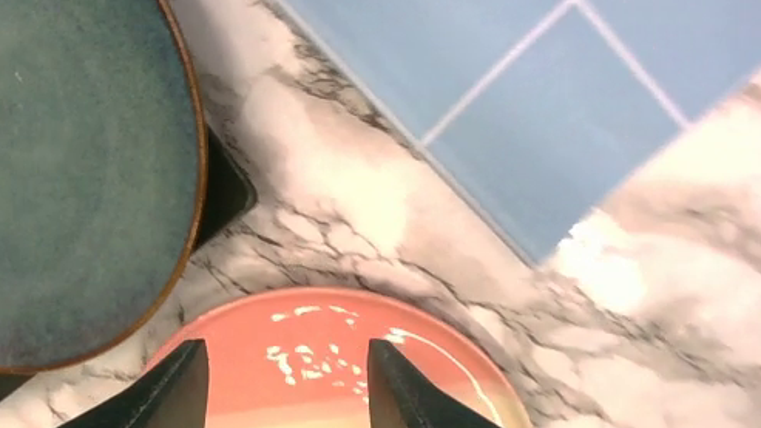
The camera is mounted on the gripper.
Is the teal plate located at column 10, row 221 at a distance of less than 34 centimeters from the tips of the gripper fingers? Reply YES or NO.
YES.
